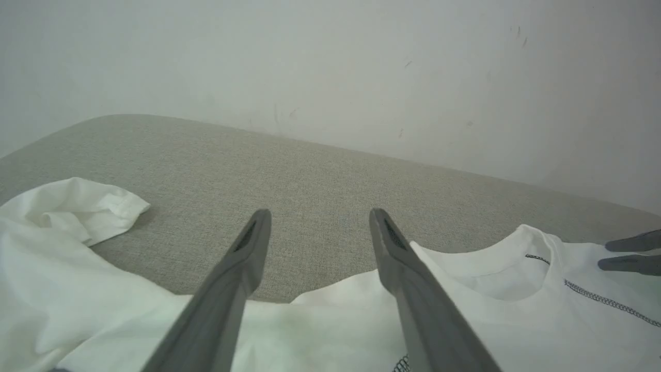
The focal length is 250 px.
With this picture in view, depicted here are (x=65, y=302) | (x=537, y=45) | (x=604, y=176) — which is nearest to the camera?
(x=65, y=302)

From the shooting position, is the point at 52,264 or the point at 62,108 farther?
the point at 62,108

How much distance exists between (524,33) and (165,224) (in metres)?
0.565

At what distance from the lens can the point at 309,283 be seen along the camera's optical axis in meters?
0.181

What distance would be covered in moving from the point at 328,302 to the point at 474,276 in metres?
0.125

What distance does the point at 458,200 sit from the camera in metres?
0.306

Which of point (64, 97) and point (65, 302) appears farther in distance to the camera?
point (64, 97)

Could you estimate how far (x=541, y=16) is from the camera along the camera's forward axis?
386 mm

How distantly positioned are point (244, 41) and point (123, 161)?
1.000 feet

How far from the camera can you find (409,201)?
0.939ft

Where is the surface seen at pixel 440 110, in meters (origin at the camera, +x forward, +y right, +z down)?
(0.493, 0.214, -0.134)

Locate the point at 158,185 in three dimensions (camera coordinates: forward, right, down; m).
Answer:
(0.246, -0.166, 0.005)

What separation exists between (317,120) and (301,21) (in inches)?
7.06

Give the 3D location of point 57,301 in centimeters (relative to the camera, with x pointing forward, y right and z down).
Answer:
(12.1, -13.7, 6.1)

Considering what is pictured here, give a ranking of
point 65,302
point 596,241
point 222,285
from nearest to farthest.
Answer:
point 222,285 → point 65,302 → point 596,241

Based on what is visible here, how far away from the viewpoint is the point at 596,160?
0.511 m

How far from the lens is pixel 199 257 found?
0.186 metres

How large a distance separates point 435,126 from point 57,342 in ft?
1.840

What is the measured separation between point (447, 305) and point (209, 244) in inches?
7.19

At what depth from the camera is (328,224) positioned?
0.763 ft

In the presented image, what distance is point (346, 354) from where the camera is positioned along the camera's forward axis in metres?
0.148

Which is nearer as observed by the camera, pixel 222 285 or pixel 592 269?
pixel 222 285

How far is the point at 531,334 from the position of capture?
0.173 m
